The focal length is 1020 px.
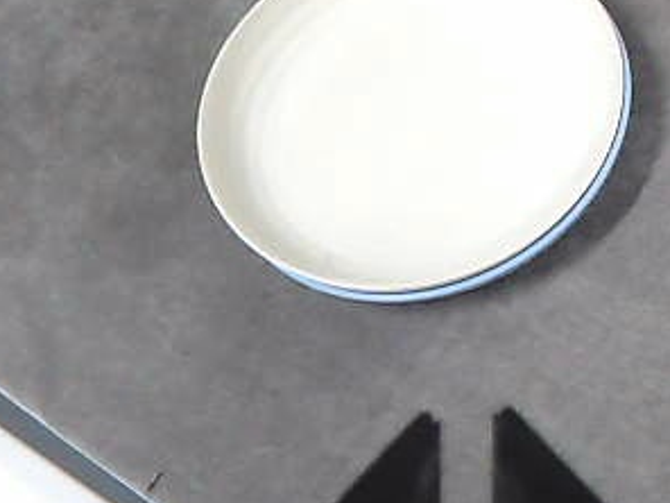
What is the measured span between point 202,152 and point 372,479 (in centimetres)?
40.8

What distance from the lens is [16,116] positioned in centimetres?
59.8

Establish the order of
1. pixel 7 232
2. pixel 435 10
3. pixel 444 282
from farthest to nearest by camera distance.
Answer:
1. pixel 7 232
2. pixel 435 10
3. pixel 444 282

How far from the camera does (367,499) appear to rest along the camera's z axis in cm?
10.0

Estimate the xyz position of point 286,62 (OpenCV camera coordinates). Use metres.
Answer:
(-0.025, -0.099, 0.537)

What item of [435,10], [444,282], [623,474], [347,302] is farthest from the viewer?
[435,10]

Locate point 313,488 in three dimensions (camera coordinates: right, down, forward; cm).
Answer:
(-0.8, 9.8, 43.3)

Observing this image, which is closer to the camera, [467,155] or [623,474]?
[623,474]

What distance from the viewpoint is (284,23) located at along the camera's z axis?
543 mm

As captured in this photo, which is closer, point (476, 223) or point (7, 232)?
point (476, 223)

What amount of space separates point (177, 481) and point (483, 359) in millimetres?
142

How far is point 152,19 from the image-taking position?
0.599 metres

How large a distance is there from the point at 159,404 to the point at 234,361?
38mm

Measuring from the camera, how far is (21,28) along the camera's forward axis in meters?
0.633

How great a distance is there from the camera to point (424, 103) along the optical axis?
0.493 metres

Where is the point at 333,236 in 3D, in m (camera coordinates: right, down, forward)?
(0.000, -0.007, 0.475)

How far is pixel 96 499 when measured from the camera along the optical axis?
467 millimetres

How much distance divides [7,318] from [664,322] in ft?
1.048

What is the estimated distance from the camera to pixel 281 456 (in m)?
0.445

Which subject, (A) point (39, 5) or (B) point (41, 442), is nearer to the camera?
(B) point (41, 442)

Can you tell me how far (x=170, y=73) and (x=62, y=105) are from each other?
0.065m

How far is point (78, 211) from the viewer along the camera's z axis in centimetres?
55.0

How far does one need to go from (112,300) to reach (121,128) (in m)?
0.104
